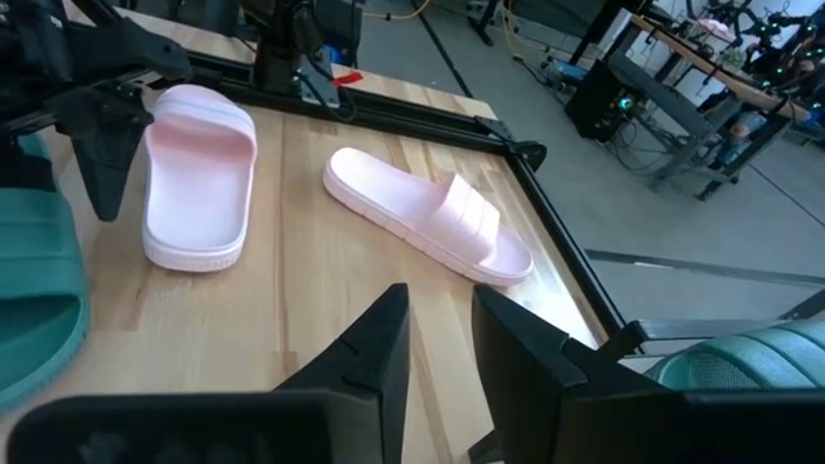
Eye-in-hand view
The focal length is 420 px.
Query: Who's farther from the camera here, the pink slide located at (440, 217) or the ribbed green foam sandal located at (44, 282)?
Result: The pink slide is deeper.
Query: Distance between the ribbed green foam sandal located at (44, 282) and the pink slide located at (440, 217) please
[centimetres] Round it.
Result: Approximately 31 cm.
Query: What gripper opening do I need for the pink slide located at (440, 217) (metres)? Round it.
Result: The pink slide located at (440, 217): about 0.09 m.
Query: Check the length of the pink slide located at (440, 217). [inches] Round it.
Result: 10 in, roughly.
